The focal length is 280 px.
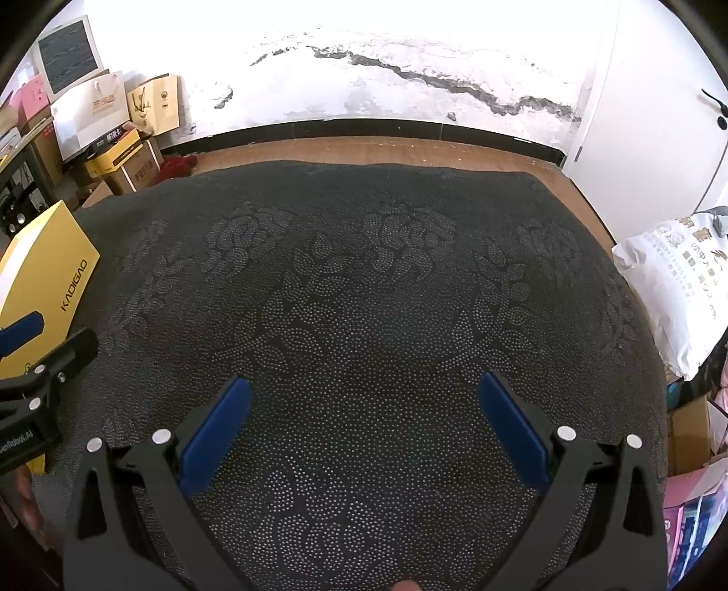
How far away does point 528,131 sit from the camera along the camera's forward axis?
1.17 meters

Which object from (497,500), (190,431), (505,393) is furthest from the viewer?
(497,500)

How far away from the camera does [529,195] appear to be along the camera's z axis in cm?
30.7

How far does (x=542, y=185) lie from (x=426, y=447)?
1.261 ft

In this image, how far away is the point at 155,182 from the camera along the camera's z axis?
108.5cm

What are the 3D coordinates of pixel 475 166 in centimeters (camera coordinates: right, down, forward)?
(53.0, -63.8, 117.3)

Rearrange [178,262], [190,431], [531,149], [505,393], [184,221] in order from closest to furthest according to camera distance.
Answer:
[190,431] < [505,393] < [178,262] < [184,221] < [531,149]

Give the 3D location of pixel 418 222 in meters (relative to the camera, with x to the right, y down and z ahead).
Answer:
(0.052, -0.074, 0.265)

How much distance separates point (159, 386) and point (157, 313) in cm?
7.2

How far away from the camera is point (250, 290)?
217 mm

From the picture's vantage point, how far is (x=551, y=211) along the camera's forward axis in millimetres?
291

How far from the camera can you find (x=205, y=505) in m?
0.12

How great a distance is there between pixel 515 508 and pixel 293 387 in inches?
6.82

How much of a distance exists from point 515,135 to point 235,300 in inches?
65.23

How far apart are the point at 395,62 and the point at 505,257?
1299 millimetres

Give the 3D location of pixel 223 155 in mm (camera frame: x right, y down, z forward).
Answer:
(-796, -795, 1269)

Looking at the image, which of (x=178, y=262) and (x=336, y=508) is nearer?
(x=336, y=508)

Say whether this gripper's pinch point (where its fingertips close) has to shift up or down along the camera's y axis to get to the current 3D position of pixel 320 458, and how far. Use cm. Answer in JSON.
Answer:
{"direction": "down", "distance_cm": 6.2}

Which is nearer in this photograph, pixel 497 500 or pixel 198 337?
pixel 497 500

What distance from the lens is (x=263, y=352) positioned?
0.19 metres

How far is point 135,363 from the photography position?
0.17 m

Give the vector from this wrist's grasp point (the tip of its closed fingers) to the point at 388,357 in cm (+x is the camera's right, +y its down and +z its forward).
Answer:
(1.4, 0.4, 5.8)

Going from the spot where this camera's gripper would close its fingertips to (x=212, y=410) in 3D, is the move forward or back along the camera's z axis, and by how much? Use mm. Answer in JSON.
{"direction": "back", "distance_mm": 48}

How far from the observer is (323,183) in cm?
30.0

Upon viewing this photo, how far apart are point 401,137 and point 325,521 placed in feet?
5.12

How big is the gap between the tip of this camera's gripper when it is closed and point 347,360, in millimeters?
59

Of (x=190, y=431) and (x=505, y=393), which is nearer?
(x=190, y=431)
